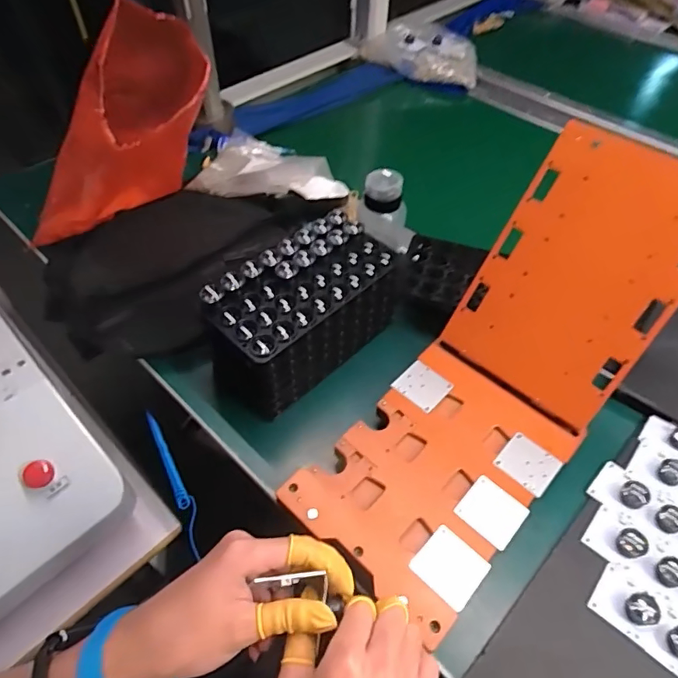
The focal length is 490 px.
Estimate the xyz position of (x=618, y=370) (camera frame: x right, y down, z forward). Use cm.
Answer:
(24.6, 2.8, 43.2)

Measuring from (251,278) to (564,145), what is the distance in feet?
1.01

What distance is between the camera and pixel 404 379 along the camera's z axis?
0.49 meters

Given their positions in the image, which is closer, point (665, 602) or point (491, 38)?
point (665, 602)

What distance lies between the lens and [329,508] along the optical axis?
0.41m

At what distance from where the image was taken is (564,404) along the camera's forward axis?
1.494 ft

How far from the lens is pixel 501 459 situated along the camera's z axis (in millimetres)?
444

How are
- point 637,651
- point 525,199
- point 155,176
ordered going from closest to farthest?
1. point 637,651
2. point 525,199
3. point 155,176

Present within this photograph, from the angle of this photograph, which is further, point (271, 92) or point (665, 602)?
point (271, 92)

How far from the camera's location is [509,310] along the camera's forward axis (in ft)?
1.56

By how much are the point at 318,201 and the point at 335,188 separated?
1.97 inches

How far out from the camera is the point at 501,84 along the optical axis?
95.0 cm

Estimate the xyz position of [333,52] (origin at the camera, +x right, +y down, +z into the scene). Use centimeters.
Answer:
(-1.1, -60.4, 103.2)

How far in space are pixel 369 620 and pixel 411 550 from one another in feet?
0.33

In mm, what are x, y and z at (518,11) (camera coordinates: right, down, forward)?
(446, -812, 1213)

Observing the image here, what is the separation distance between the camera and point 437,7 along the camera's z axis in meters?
1.20

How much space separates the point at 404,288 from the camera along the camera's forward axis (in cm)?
55.8

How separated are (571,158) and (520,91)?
24.33 inches

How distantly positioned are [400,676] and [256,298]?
1.040ft

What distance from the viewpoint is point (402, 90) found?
0.96 metres

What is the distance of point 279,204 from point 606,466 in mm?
501

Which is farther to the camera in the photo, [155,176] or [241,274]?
[155,176]

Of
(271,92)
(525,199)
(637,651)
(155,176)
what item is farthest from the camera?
(271,92)
